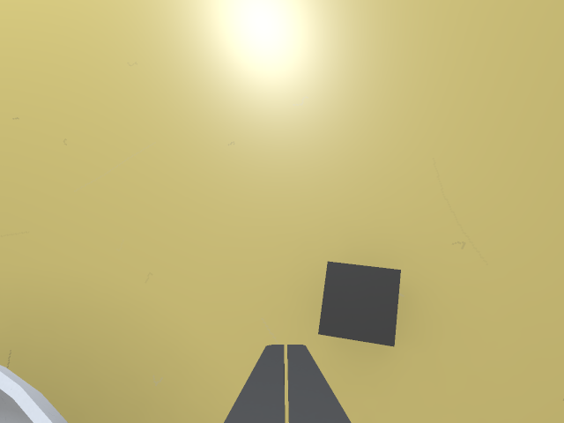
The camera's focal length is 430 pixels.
[request] Estimate depth: the cube @ column 360, row 303. In mm, please.
[reply] 105
[request] Find the distance between the point at column 508, row 198 and the camera. In mm, please.
[reply] 121
[request] how far away is the point at column 541, row 260 from the camera in this shot
In mm, please.
[reply] 114
[request] How far off is the point at column 436, row 312 from whoever took this picture? In mm, please.
[reply] 117
[request] From the camera's viewpoint, is the point at column 15, row 26 closer in than the point at column 445, row 156?
[reply] no
